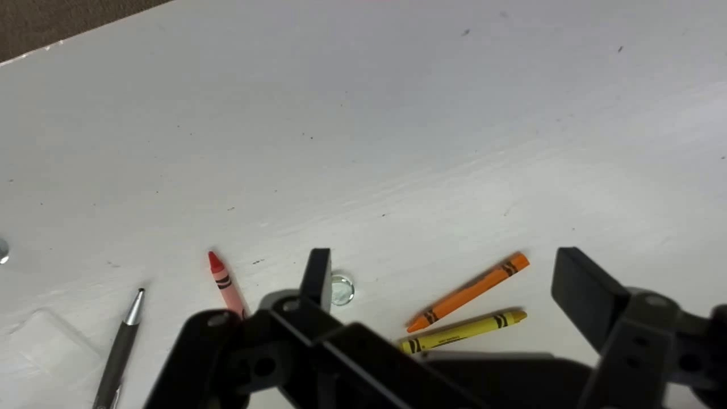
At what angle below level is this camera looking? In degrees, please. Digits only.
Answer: 73
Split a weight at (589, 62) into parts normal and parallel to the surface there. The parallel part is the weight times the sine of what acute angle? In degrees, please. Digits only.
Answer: 0
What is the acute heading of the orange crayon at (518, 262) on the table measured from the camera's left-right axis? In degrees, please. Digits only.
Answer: 35
